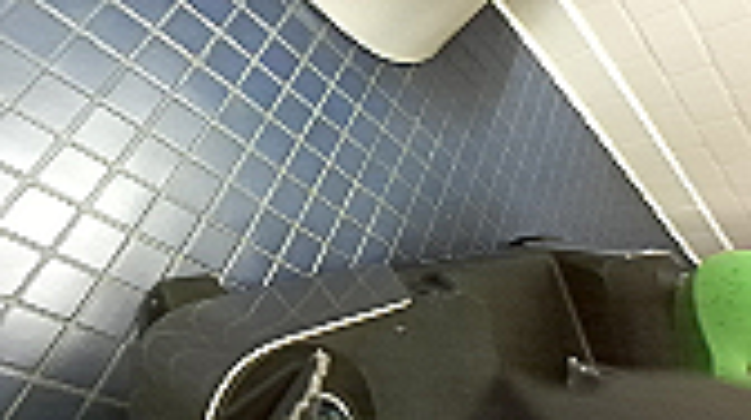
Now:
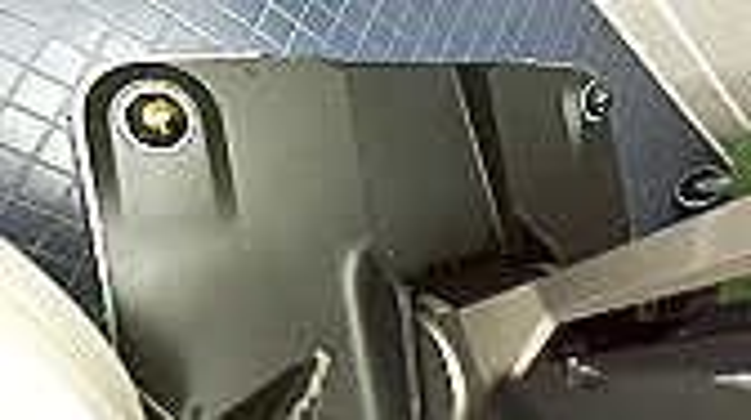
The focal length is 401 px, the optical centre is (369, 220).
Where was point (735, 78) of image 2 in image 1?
[730, 219]
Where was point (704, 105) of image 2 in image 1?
[695, 235]
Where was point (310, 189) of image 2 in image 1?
out of view
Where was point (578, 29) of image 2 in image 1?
[603, 176]
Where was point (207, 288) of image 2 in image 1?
out of view
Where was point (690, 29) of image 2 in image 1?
[691, 175]
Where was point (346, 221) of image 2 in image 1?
out of view
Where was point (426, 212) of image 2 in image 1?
out of view
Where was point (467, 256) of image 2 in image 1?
out of view
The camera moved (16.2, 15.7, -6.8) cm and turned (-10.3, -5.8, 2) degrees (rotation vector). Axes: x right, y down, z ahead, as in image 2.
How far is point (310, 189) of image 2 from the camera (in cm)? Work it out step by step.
Same point in image 1: out of view, so can't triangulate
Depth: about 37.0 cm
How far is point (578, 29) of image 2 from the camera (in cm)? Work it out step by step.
Same point in image 1: (603, 176)
Lens distortion: small
With the camera's turn undone = (603, 176) rotated by (10.3, 5.8, -2) degrees = (669, 85)
Shift in x = 669 - 578 = 91 px
Pixels from centre = 669 - 369 = 300 px
Depth = (focal length * move right - pixels from centre * move ahead) / shift = (401 * 16.2 - 300 * (-6.8)) / 91 = (6496.2 - (-2040)) / 91 = 8536.2 / 91 = 93.8 cm
